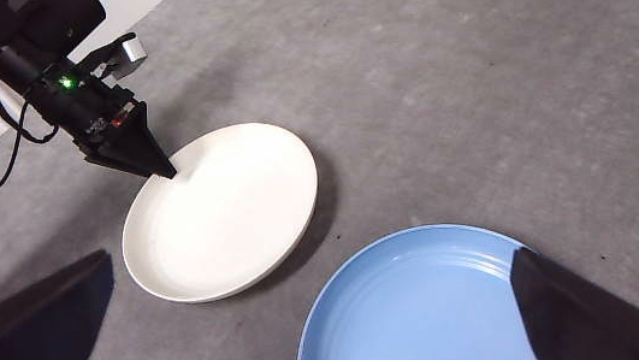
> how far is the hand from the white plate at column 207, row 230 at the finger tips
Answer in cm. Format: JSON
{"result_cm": 41.3}
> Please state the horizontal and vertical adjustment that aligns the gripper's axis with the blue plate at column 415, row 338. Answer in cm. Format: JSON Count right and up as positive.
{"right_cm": 7.4, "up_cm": -20.4}
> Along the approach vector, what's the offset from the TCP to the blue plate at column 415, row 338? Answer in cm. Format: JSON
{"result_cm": 20.5}
